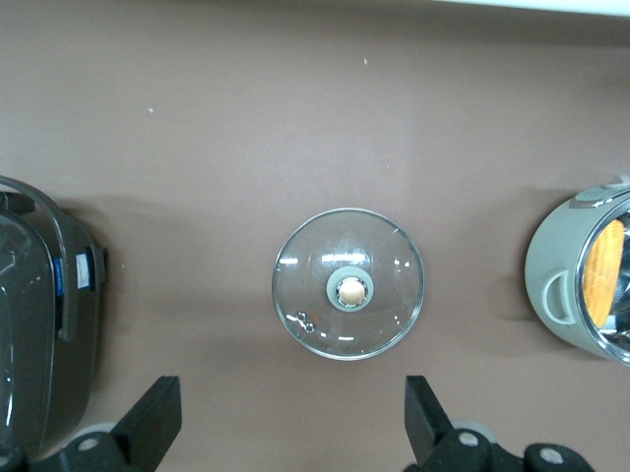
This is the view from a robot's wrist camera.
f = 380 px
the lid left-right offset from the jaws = 5 centimetres right
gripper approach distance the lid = 40 centimetres
